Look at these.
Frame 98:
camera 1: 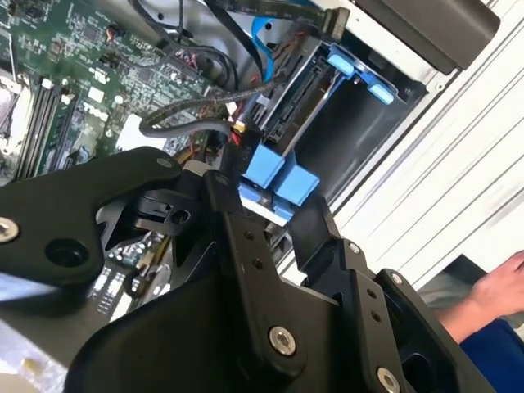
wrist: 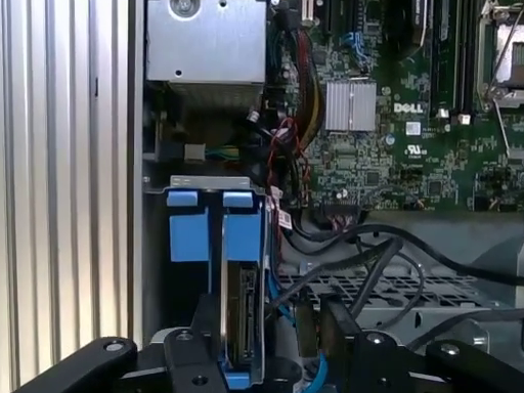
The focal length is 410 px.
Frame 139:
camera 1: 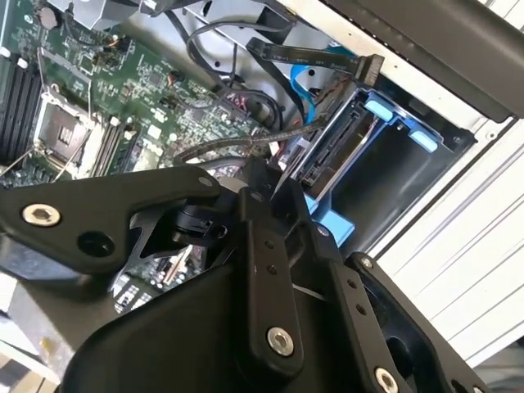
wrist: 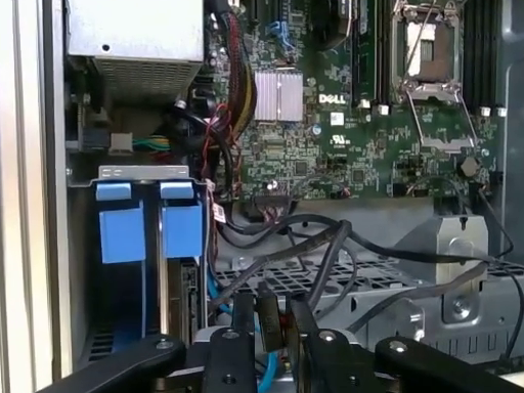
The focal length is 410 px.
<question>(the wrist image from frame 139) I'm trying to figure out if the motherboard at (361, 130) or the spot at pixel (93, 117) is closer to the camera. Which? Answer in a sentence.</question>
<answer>The spot at pixel (93, 117) is closer.</answer>
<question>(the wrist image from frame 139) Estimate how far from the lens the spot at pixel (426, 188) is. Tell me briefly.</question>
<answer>41.2 cm, roughly.</answer>
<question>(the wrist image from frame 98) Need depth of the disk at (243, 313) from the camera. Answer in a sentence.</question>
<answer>I'd estimate 23.6 cm.</answer>
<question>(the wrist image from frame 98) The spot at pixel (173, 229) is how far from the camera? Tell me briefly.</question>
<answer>Close to 22.3 cm.</answer>
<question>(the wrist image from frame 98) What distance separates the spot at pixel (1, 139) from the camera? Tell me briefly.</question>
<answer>Maybe 35.5 cm.</answer>
